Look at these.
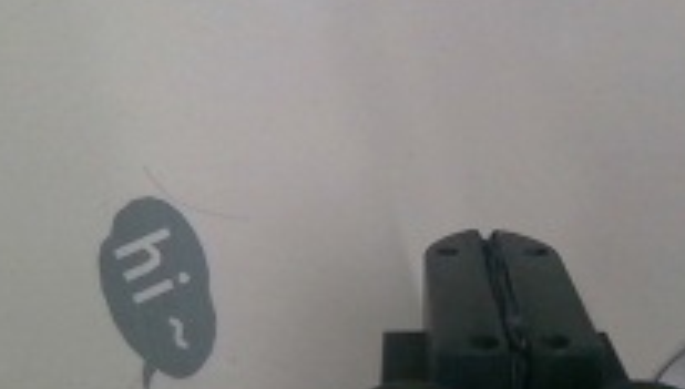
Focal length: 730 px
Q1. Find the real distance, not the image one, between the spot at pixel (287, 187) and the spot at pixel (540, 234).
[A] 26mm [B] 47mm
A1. B

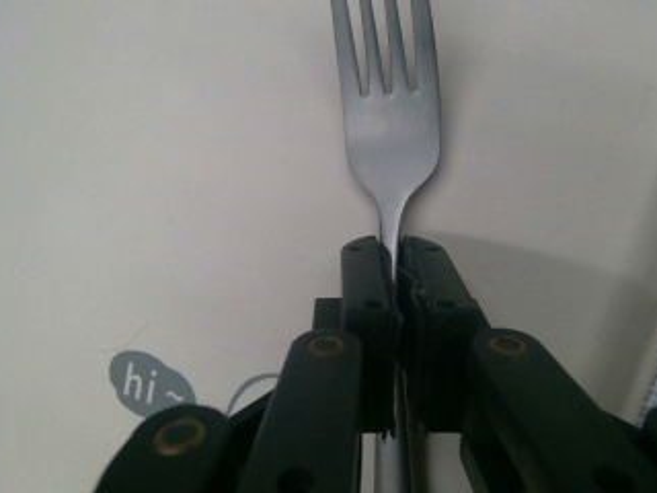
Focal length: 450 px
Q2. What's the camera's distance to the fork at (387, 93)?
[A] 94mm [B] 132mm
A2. A

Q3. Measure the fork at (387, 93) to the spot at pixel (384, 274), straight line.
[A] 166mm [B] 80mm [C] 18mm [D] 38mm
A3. D

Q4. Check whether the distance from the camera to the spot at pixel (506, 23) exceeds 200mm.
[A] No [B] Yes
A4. A

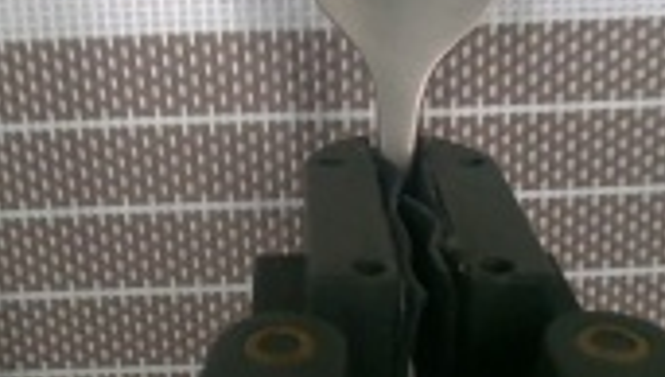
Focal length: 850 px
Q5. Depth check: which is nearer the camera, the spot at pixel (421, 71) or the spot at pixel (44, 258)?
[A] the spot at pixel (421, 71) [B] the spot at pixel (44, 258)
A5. A

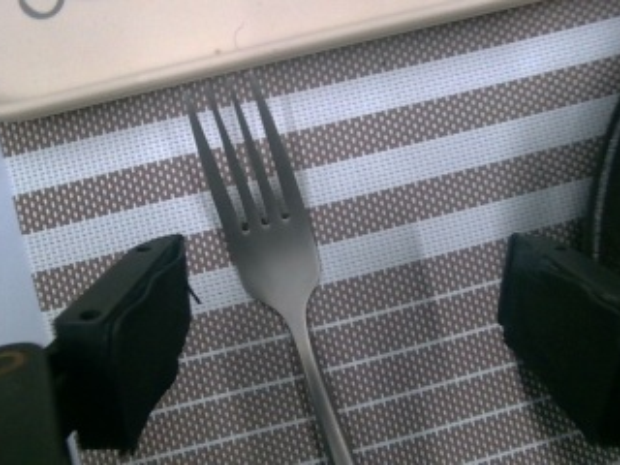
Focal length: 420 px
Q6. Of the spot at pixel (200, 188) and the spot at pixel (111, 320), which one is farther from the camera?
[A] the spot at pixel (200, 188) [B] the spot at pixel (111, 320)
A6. A

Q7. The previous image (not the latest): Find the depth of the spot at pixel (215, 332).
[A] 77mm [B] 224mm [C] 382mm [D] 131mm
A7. D

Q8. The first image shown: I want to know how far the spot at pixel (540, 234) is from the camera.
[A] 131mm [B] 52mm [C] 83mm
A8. A

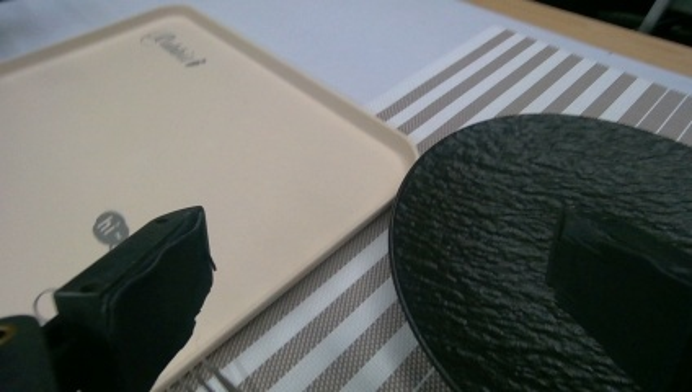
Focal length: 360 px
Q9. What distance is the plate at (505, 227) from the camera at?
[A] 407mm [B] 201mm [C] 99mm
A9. B

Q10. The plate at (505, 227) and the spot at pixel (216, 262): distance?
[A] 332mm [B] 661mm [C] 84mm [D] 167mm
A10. D

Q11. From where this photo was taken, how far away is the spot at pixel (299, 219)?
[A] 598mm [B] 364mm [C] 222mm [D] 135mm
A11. C

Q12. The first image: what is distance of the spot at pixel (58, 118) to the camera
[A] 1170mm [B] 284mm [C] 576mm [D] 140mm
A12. D

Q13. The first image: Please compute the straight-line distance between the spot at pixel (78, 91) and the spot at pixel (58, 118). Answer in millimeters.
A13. 6mm.

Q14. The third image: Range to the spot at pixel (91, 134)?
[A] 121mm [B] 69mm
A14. A

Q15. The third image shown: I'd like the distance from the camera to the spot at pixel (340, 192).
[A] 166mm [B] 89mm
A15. B

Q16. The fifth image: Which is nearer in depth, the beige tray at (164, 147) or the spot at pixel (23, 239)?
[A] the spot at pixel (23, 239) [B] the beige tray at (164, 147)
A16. A

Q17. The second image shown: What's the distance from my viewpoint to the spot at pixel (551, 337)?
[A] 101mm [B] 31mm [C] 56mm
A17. A

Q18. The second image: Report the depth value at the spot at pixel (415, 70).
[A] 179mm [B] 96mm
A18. B

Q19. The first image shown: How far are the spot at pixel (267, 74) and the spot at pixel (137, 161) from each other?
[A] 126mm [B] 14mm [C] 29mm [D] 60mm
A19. C

